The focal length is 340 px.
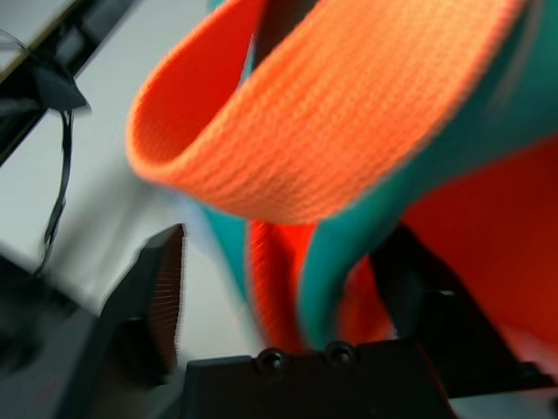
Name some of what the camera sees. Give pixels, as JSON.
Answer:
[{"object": "teal-edged orange strap", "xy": [349, 114]}]

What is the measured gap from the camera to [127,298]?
0.269 feet

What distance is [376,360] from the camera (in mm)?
66

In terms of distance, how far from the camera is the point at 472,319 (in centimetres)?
7.4
